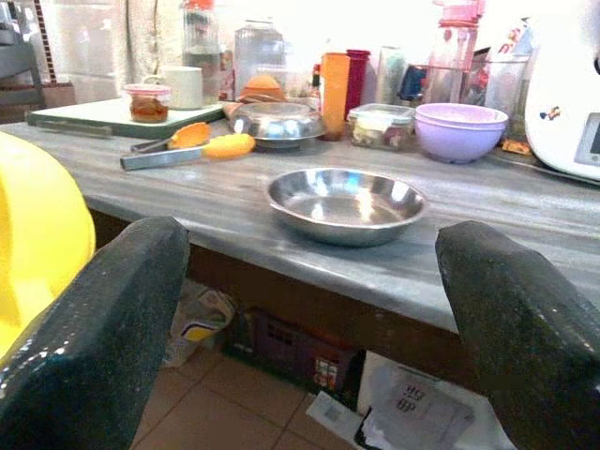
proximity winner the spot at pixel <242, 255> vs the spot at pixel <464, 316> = spot at pixel <464, 316>
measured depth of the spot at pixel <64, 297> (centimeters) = 6.2
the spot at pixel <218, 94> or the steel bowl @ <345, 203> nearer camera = steel bowl @ <345, 203>
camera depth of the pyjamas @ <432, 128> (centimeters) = not visible
